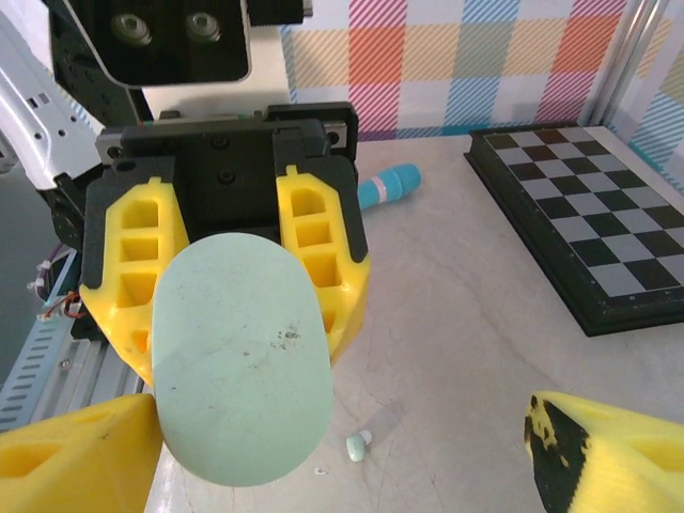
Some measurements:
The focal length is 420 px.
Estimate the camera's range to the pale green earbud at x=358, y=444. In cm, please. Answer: 35.0 centimeters
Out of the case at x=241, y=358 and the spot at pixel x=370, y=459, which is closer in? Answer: The case at x=241, y=358
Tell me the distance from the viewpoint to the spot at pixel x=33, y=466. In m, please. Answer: 0.071 meters
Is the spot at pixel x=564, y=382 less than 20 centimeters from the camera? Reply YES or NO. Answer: NO
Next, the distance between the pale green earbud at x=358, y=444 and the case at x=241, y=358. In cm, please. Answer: 29.2 centimeters
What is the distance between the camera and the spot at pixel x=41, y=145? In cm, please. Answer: 35.3 centimeters
